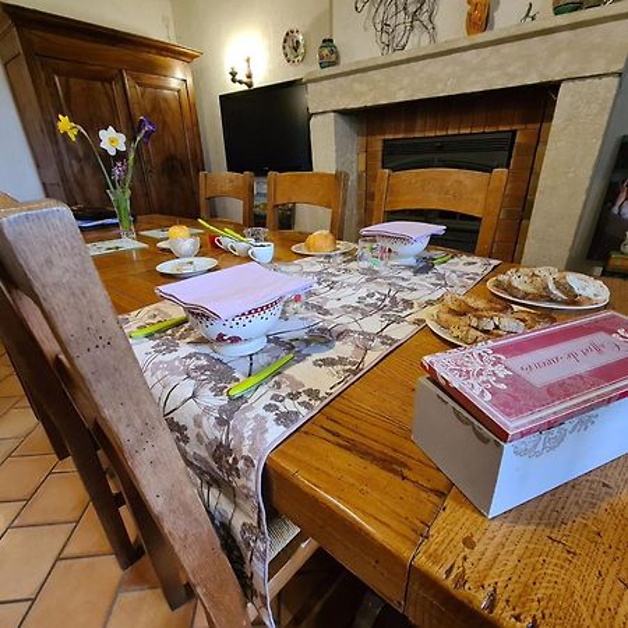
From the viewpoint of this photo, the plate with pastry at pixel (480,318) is 59 centimetres away.
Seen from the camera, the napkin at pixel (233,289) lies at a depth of 59 centimetres.
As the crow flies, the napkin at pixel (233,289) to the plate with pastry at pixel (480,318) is 35 centimetres.
